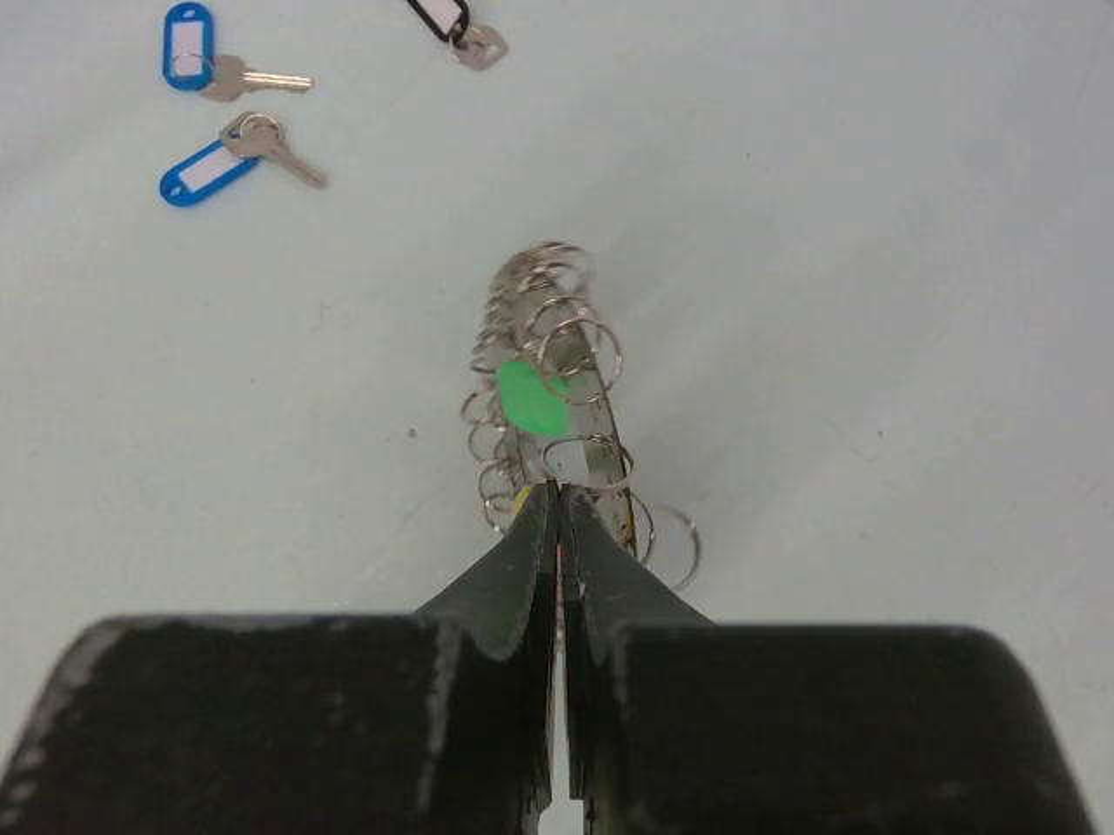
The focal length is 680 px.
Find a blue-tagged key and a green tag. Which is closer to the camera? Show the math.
Blue-tagged key: pixel (187, 30), depth ≈ 32.5 cm
Green tag: pixel (535, 409), depth ≈ 12.9 cm
Compare the depths: 12.9 < 32.5
Closer to the camera: green tag
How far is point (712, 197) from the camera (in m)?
0.338
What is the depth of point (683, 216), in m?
0.334
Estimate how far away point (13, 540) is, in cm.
27.8
